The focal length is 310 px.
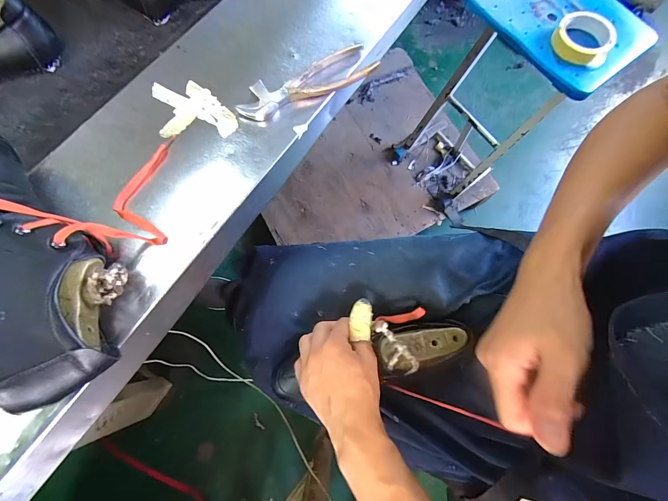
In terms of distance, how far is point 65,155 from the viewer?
1.228ft

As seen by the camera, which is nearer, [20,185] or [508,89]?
[20,185]

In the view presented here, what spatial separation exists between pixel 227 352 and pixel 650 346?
39.89 inches

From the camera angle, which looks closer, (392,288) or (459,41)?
(392,288)

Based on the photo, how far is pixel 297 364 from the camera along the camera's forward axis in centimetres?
40.6

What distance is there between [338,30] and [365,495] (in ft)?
1.848

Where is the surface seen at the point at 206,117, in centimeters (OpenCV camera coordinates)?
(-16.1, -16.7, 39.6)

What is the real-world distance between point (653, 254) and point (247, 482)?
1.039m

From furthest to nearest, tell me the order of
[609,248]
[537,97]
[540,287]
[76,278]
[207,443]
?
[537,97] → [207,443] → [609,248] → [76,278] → [540,287]

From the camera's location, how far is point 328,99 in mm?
415

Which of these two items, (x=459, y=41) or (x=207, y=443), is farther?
(x=459, y=41)

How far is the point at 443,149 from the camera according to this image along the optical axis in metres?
1.082

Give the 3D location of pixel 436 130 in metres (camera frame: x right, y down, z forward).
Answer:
(0.353, -0.415, 1.086)

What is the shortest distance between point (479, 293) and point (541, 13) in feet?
1.889

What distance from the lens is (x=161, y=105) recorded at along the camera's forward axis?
398mm

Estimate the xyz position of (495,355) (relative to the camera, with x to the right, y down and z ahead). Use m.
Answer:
(0.129, 0.084, 0.251)

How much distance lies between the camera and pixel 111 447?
858mm

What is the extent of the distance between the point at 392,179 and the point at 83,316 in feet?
3.024

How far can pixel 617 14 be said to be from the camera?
0.598 meters

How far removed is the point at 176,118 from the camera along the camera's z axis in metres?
0.392

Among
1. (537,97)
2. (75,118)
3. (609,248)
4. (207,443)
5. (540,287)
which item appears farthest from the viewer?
(537,97)

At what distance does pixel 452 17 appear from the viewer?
1405mm

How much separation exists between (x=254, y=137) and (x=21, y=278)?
0.267 m
